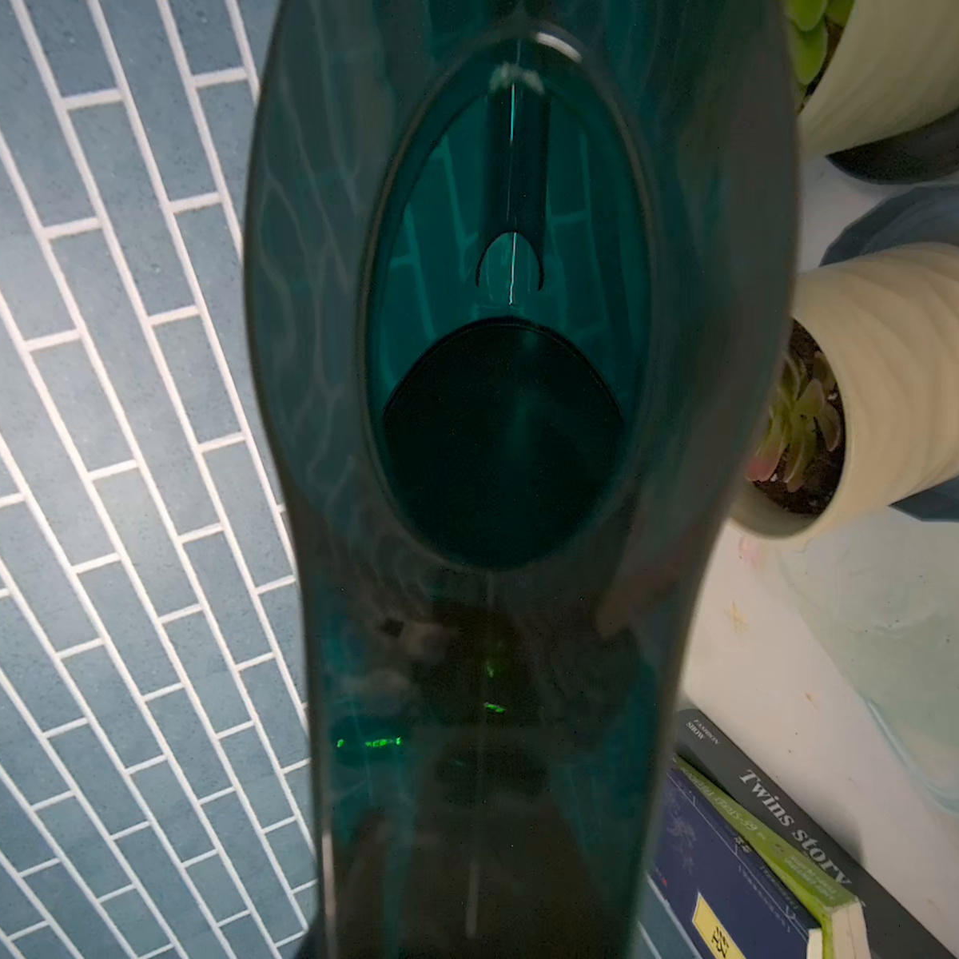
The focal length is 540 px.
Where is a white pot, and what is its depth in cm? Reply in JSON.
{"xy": [914, 317], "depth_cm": 19.6}
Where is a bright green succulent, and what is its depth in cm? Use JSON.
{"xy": [802, 414], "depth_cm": 22.9}
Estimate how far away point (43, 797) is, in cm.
49.0
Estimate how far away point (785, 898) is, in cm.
36.6
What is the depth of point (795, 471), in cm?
23.8
